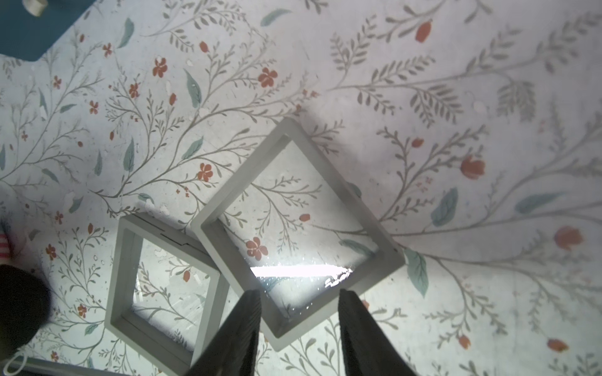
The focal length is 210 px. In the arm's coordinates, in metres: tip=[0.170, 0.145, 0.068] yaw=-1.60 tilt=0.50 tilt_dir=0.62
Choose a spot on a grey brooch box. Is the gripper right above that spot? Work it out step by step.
Grey brooch box: at (283, 329)
Spot straight below the gripper: (326, 252)
Error right in the image ≈ -0.029 m
Error up in the image ≈ -0.054 m
Image right, in the arm's axes = (cos(yaw), sin(yaw)) = (cos(-1.60), sin(-1.60)) = (-0.029, -1.000)
Image up, in the arm's axes = (-sin(yaw), cos(yaw)) = (1.000, -0.029)
Move = error right × image right + error up × image up = -0.029 × (-0.029, -1.000) + (-0.054) × (1.000, -0.029) = (-0.053, 0.031) m
Goal = tip + move = (0.170, 0.145) + (-0.053, 0.031) = (0.117, 0.176) m
Distance to move = √((-0.053)² + 0.031²) = 0.061 m
Lined up (within 0.02 m)? 0.061 ≥ 0.02, so no
